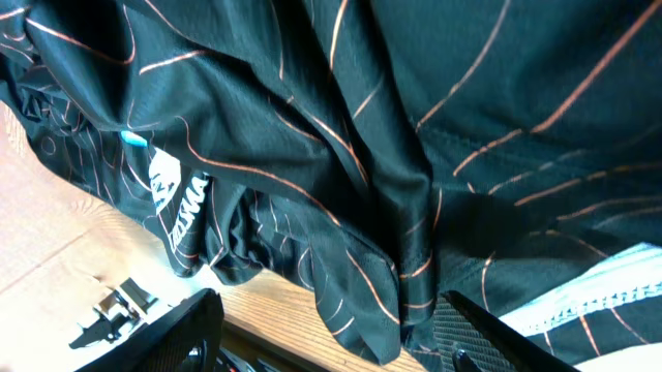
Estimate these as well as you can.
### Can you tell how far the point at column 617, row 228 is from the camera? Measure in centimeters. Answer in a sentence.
The depth of the point at column 617, row 228 is 7.1 centimeters.

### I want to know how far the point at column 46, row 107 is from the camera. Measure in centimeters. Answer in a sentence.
In camera coordinates, the point at column 46, row 107 has a depth of 22.3 centimeters.

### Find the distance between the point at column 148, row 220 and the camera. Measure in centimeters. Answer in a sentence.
The point at column 148, row 220 appears at a camera distance of 26.3 centimeters.

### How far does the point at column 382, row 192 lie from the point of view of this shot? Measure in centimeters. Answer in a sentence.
The camera is separated from the point at column 382, row 192 by 10.1 centimeters.

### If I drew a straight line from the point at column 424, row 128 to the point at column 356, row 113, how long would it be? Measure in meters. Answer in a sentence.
The vector from the point at column 424, row 128 to the point at column 356, row 113 has a length of 0.017 meters.

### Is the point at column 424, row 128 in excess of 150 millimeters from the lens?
no

